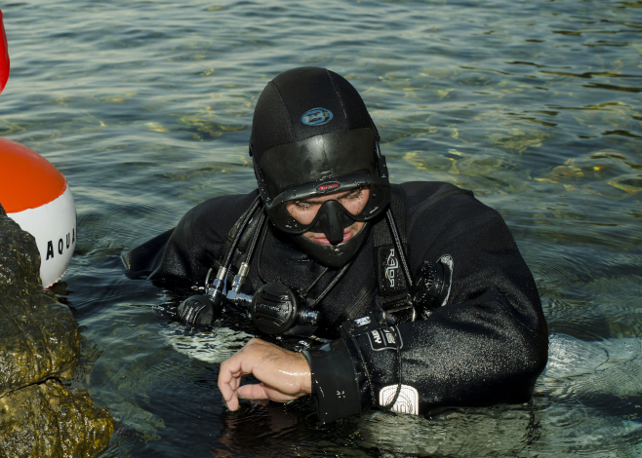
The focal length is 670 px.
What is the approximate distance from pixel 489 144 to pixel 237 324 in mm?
3823

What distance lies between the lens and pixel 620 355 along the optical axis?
3363 millimetres

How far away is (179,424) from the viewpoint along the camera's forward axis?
2691mm

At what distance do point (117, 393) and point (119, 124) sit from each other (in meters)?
4.82

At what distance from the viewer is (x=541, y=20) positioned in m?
11.4

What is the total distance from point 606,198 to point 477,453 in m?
3.56

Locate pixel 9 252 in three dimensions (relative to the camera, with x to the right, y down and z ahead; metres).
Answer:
(-1.11, 0.09, 2.38)

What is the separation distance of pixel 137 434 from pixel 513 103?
20.3ft

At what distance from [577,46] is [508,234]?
8101 mm

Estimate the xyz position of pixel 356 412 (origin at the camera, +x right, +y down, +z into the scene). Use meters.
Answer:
(0.13, 0.67, 2.43)

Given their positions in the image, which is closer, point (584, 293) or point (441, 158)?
point (584, 293)

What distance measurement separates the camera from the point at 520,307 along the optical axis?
2.49 m

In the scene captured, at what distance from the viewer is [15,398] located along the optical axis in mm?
2184

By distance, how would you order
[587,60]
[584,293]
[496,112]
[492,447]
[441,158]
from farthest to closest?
[587,60] > [496,112] > [441,158] > [584,293] > [492,447]

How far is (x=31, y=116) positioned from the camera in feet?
23.8

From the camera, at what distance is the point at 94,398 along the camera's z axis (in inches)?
113

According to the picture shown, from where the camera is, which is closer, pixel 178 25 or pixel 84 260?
pixel 84 260

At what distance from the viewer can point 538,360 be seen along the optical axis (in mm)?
2416

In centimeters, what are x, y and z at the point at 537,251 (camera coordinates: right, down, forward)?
(149, 16, 460)

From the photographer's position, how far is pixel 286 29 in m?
10.8

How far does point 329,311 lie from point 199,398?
2.39ft

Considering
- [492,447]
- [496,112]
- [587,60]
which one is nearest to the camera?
[492,447]

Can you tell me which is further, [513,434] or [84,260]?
[84,260]
